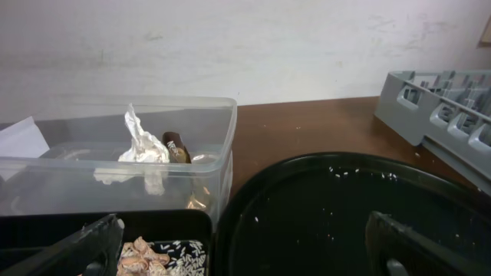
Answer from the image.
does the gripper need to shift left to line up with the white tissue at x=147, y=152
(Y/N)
Y
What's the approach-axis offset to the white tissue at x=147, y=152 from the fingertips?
9.2 inches
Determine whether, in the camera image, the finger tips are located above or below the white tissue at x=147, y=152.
below
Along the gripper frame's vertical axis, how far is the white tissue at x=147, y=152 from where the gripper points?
3.9 inches down
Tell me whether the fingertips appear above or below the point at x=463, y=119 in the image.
below
